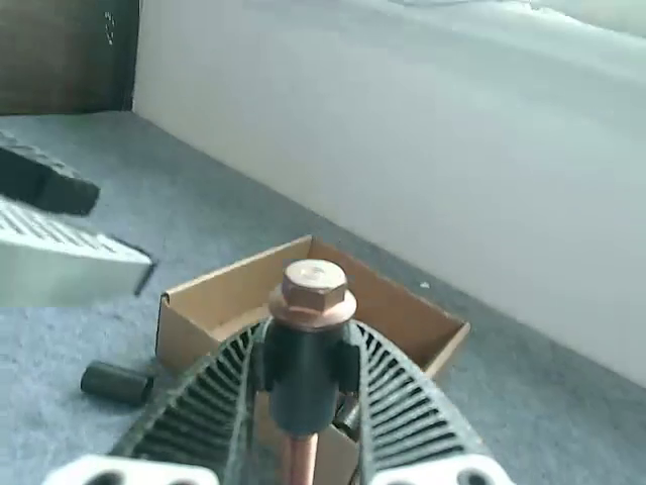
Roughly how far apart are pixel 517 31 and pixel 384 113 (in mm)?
149

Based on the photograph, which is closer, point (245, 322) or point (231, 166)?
point (245, 322)

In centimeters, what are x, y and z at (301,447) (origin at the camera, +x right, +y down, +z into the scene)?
(-0.9, 5.6, 12.4)

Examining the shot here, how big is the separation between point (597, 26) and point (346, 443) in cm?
35.3

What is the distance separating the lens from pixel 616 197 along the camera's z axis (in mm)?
390

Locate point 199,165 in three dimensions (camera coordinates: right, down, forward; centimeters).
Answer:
(-18.4, -10.5, 61.9)

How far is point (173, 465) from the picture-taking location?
0.072 metres

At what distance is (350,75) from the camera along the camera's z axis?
1.619 ft

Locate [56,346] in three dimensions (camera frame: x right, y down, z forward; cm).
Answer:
(-17.0, 6.3, 27.9)

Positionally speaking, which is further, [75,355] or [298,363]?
[75,355]

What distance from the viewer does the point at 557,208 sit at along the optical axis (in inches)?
16.41

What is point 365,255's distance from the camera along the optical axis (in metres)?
0.505

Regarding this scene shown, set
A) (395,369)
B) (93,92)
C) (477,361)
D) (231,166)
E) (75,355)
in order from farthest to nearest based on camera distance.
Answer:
1. (93,92)
2. (231,166)
3. (477,361)
4. (75,355)
5. (395,369)

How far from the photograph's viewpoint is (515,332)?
1.448 ft

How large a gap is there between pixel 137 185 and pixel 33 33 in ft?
0.888

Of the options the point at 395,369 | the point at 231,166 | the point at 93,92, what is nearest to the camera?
the point at 395,369

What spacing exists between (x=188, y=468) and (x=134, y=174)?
1.733 ft

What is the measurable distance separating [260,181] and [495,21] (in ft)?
1.097

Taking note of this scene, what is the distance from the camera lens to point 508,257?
17.80 inches

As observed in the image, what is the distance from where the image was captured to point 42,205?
0.131 meters

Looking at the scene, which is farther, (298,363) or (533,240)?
(533,240)

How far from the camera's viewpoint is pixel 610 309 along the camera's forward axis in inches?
16.33

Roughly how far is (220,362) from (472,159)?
0.397 meters
